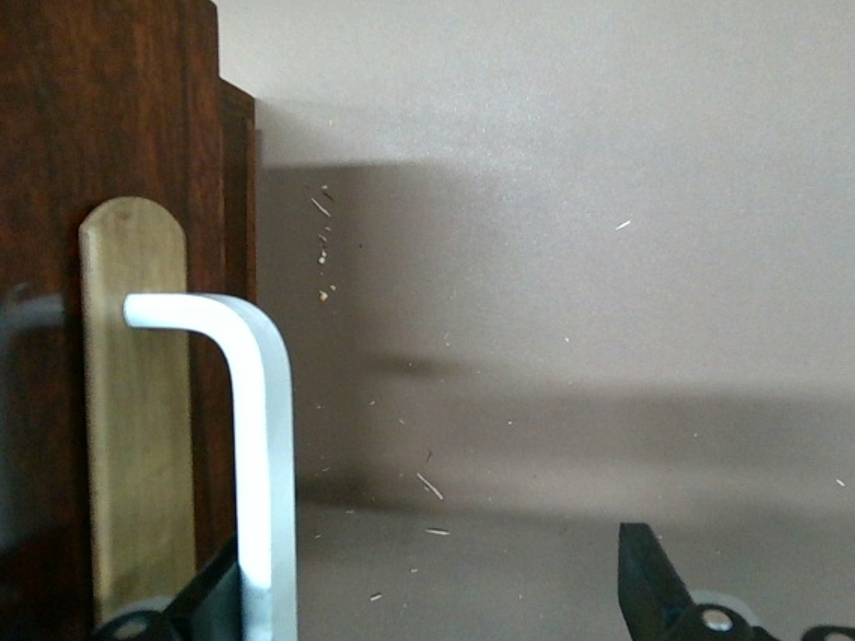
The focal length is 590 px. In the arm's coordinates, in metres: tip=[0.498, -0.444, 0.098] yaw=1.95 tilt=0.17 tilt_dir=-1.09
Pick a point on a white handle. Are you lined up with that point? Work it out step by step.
White handle: pixel (249, 340)
Where the gripper would land: (502, 432)
Gap right in the image ~ -0.030 m
Gap up in the image ~ 0.063 m
Image right, in the arm's axes = (cos(yaw), sin(yaw)) = (cos(1.95), sin(1.95)) = (-0.370, 0.929)
Image up, in the arm's axes = (-sin(yaw), cos(yaw)) = (-0.929, -0.370)
Move = gap right * image right + gap up * image up = -0.030 * (-0.370, 0.929) + 0.063 * (-0.929, -0.370) = (-0.047, -0.051) m
Target = tip + move = (0.498, -0.444) + (-0.047, -0.051) = (0.451, -0.495) m
Length of the move = sqrt((-0.047)**2 + (-0.051)**2) = 0.069 m
Lined up (within 0.02 m)? 0.069 >= 0.02, so no
